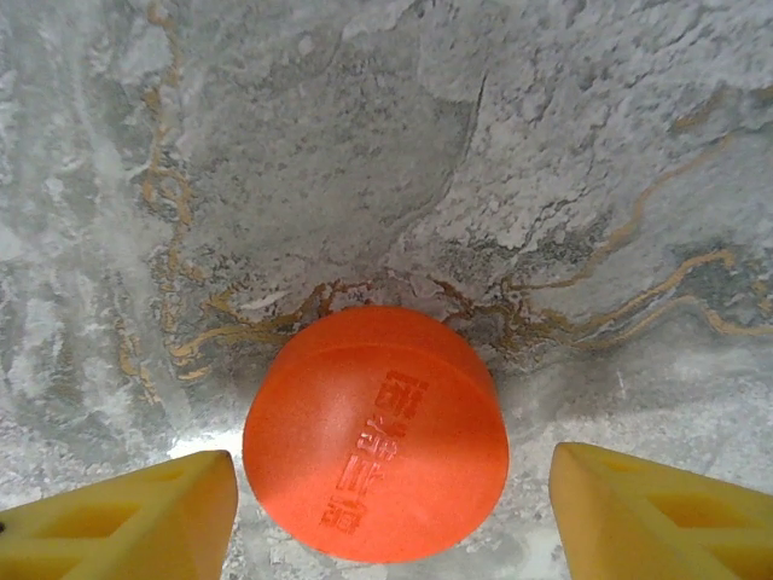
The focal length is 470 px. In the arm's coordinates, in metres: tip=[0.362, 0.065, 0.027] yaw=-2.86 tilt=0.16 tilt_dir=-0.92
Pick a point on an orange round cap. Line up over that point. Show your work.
Orange round cap: pixel (377, 453)
Spot straight below the gripper: (393, 469)
Error right in the image ≈ -0.003 m
Error up in the image ≈ 0.008 m
Image right, in the arm's axes = (cos(yaw), sin(yaw)) = (cos(-2.86), sin(-2.86)) = (-0.961, -0.278)
Image up, in the arm's axes = (-sin(yaw), cos(yaw)) = (0.278, -0.961)
Move = error right × image right + error up × image up = -0.003 × (-0.961, -0.278) + 0.008 × (0.278, -0.961) = (0.005, -0.007) m
New position = tip + move = (0.362, 0.065) + (0.005, -0.007) = (0.367, 0.058) m
Distance to move = √(0.005² + (-0.007)²) = 0.009 m
Lined up before the move (within 0.02 m)? 0.009 < 0.02, so yes
